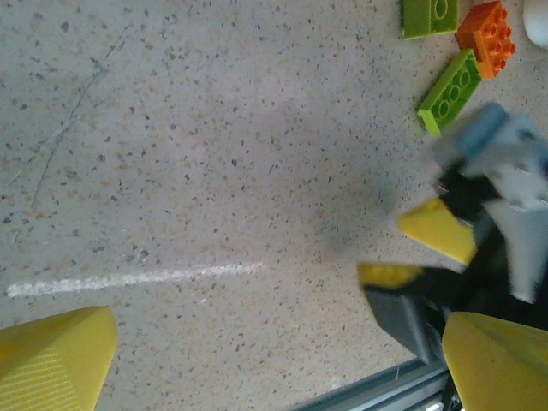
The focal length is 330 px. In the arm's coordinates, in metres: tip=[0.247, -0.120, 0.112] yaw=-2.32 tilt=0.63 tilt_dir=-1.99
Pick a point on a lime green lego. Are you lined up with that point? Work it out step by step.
Lime green lego: at (459, 80)
Where the gripper would land if lowered vertically: (169, 225)
Offset right in the picture ≈ 0.224 m
Offset up in the picture ≈ 0.080 m
Picture right, in the arm's axes = (cos(yaw), sin(yaw)) = (cos(-2.32), sin(-2.32)) = (-0.681, -0.732)
Picture up, in the arm's axes = (-sin(yaw), cos(yaw)) = (0.732, -0.681)
Move = offset right * picture right + offset up * picture up = 0.224 * (-0.681, -0.732) + 0.080 * (0.732, -0.681) = (-0.094, -0.218) m
New position = tip + move = (0.247, -0.120) + (-0.094, -0.218) = (0.153, -0.338) m
Distance to move = sqrt((-0.094)^2 + (-0.218)^2) = 0.237 m
Lined up (within 0.02 m)? 0.237 >= 0.02, so no
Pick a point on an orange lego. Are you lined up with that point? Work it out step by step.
Orange lego: at (484, 32)
Where the gripper would land if lowered vertically: (169, 225)
Offset right in the picture ≈ 0.239 m
Offset up in the picture ≈ 0.114 m
Picture right, in the arm's axes = (cos(yaw), sin(yaw)) = (cos(-2.32), sin(-2.32)) = (-0.681, -0.732)
Picture up, in the arm's axes = (-sin(yaw), cos(yaw)) = (0.732, -0.681)
Move = offset right * picture right + offset up * picture up = 0.239 * (-0.681, -0.732) + 0.114 * (0.732, -0.681) = (-0.079, -0.253) m
New position = tip + move = (0.247, -0.120) + (-0.079, -0.253) = (0.168, -0.373) m
Distance to move = sqrt((-0.079)^2 + (-0.253)^2) = 0.265 m
Lined up (within 0.02 m)? 0.265 >= 0.02, so no
